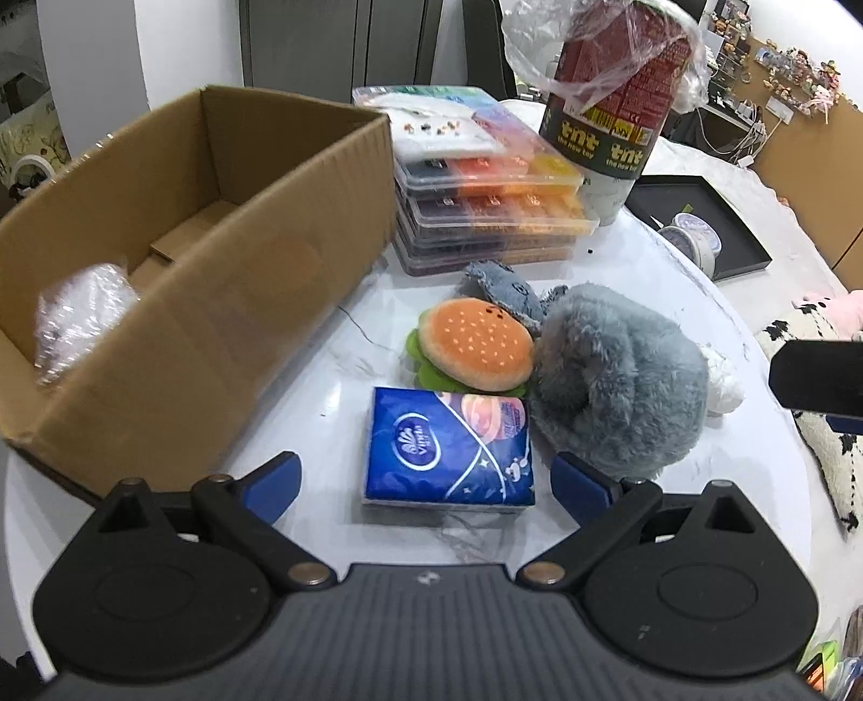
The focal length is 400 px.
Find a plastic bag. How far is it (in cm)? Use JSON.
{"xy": [545, 40], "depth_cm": 20.4}
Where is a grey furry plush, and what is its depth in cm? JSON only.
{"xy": [621, 372], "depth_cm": 13.9}
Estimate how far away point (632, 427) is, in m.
0.139
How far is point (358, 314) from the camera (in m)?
0.227
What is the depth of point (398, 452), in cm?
16.1
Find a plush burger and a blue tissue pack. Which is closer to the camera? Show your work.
Plush burger: at (475, 345), depth ≈ 18.6 cm
Blue tissue pack: at (451, 448), depth ≈ 16.4 cm
Comparison: 16.4 < 18.6
Answer: blue tissue pack
